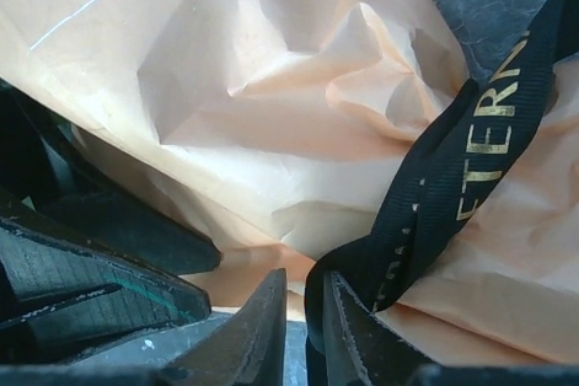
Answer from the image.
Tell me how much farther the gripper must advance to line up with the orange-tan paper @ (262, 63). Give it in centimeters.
4.1 centimeters
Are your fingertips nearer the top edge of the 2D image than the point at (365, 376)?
yes
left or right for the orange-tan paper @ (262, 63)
left
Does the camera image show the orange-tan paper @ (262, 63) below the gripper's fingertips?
no
